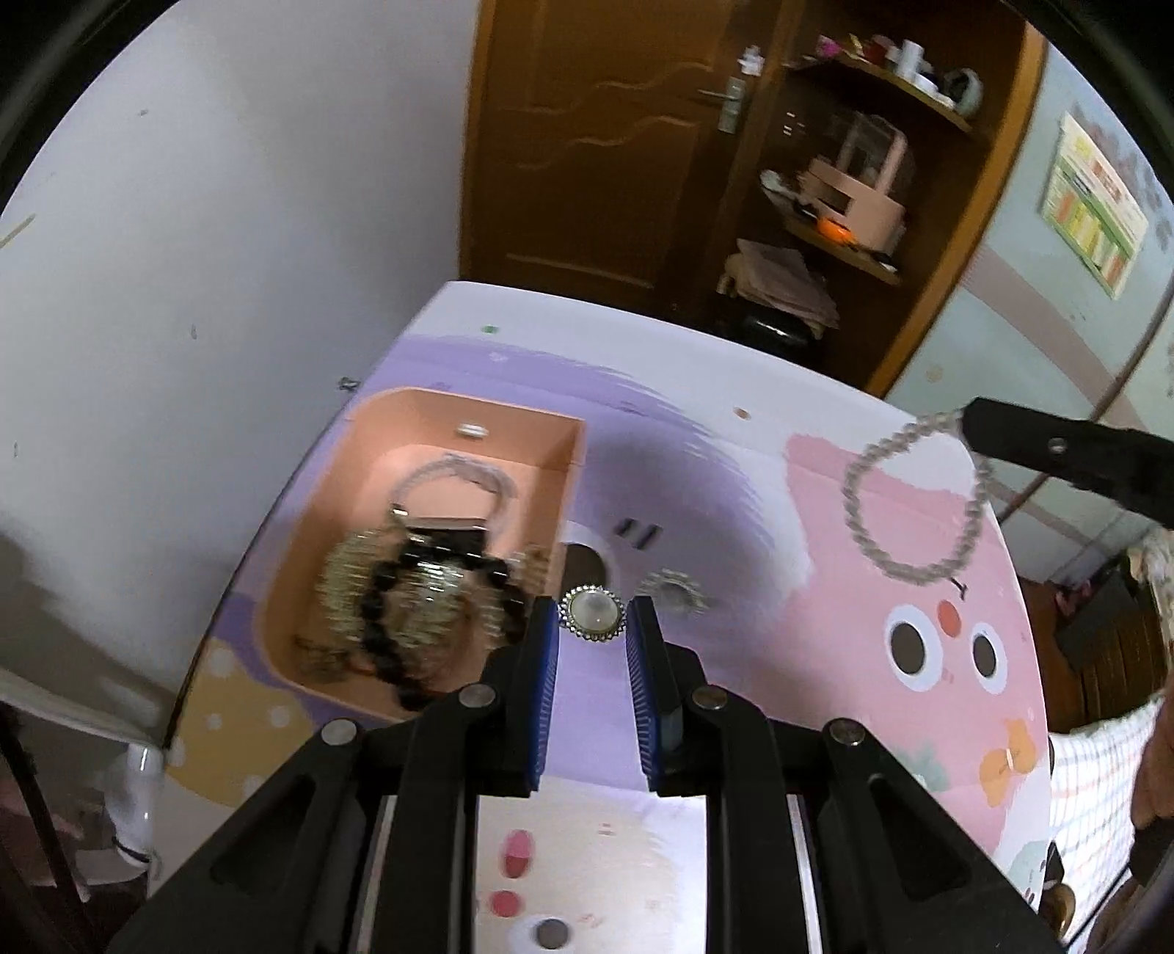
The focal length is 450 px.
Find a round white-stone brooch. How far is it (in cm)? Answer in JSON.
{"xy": [591, 615], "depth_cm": 13.2}
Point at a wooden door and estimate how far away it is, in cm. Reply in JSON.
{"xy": [602, 140], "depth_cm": 108.1}
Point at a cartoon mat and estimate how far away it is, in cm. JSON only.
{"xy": [918, 661], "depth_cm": 24.7}
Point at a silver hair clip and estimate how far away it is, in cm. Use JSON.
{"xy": [672, 589], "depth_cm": 25.5}
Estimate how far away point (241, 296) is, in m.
0.579
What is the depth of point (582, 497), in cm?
28.4
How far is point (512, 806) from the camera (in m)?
0.171
